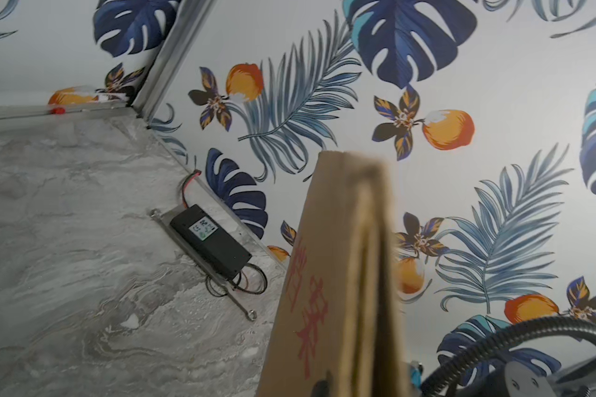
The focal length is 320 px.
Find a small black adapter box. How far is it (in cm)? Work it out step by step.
Pixel: (193, 223)
Edges: (182, 212), (240, 270)
Span in pixels = sqrt((240 - 182)^2 + (270 - 212)^2) = 82 px
Real span ≈ 13.9 cm
Distance = focal length * real span / span in pixels = 320 * 13.9 / 82 = 54.2 cm
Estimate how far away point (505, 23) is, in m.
0.504
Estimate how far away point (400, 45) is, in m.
0.553
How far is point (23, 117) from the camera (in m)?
0.480
